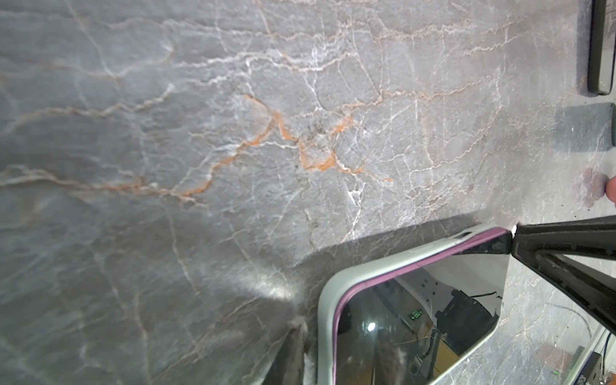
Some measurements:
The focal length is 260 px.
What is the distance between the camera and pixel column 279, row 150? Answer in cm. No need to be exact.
About 10 cm

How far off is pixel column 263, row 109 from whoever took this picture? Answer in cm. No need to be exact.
About 9 cm

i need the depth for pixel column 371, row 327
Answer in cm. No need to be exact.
About 11 cm

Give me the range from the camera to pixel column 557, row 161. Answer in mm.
About 238 mm

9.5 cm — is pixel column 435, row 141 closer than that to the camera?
No

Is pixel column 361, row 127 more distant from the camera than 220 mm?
No

